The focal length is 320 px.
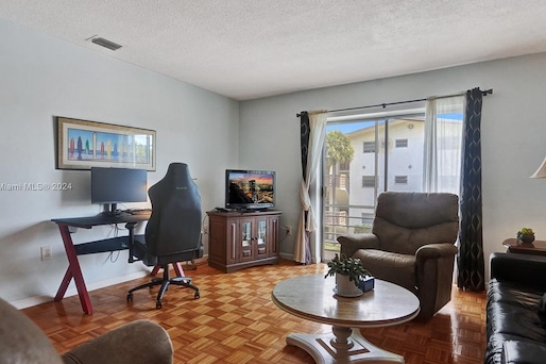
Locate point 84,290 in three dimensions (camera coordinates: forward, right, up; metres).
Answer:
(2.64, -1.54, -0.88)

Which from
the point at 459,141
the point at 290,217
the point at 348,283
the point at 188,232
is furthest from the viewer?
the point at 290,217

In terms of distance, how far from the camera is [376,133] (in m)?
4.13

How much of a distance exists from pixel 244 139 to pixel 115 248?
2770 millimetres

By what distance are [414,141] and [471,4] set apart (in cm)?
175

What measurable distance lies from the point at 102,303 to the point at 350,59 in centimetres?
331

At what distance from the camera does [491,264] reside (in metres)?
2.15

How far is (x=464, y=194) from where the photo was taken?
131 inches

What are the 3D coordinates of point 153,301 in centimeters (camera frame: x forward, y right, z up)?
(288, -107, -107)

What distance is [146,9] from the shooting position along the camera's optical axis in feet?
7.93

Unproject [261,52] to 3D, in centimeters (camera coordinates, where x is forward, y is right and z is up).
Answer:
(322, -11, 127)

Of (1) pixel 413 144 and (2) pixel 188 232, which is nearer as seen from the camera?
(2) pixel 188 232

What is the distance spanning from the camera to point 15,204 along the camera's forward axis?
107 inches

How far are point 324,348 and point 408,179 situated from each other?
2.52 m

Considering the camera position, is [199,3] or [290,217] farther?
[290,217]

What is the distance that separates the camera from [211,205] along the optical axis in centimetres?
460

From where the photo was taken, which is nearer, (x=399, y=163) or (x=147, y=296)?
(x=147, y=296)

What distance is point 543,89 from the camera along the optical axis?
3.07 metres

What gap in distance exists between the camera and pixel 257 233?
419 cm

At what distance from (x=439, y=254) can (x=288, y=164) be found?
264cm

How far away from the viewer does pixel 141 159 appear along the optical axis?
12.1 feet

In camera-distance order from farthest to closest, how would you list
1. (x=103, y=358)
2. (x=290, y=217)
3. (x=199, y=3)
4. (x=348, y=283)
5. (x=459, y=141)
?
(x=290, y=217) > (x=459, y=141) > (x=199, y=3) > (x=348, y=283) > (x=103, y=358)

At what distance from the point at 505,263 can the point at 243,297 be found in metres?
2.08
